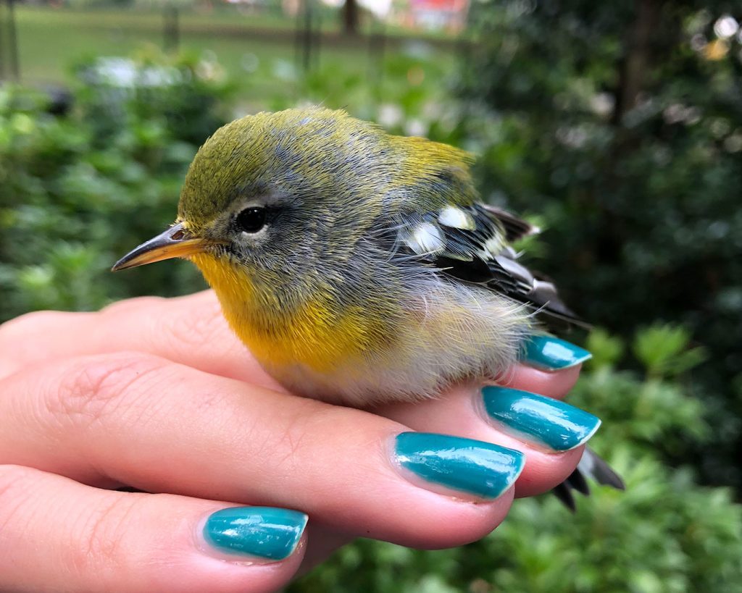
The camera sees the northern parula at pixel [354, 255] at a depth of 9.3 centimetres.
